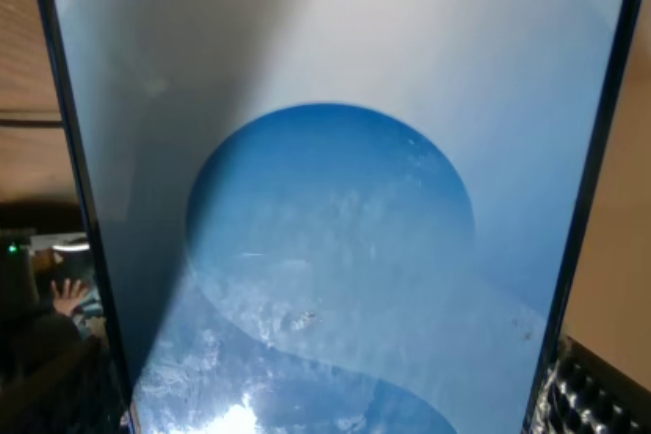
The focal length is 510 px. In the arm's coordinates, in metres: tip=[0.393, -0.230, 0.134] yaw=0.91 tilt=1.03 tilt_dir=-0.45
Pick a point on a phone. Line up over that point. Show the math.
Phone: pixel (338, 58)
Going straight down, the gripper lands at: (329, 359)
Offset right in the picture: about 0.015 m
Offset up in the picture: about 0.036 m
Picture right, in the arm's axes = (cos(yaw), sin(yaw)) = (cos(0.91), sin(0.91)) = (0.614, 0.790)
Picture up, in the arm's axes = (-sin(yaw), cos(yaw)) = (-0.790, 0.614)
Move = offset right * picture right + offset up * picture up = 0.015 * (0.614, 0.790) + 0.036 * (-0.790, 0.614) = (-0.019, 0.034) m
Target = tip + move = (0.393, -0.230) + (-0.019, 0.034) = (0.374, -0.196) m
Distance to move = sqrt((-0.019)^2 + 0.034^2) = 0.039 m
Lined up already (within 0.02 m)? 0.039 >= 0.02, so no
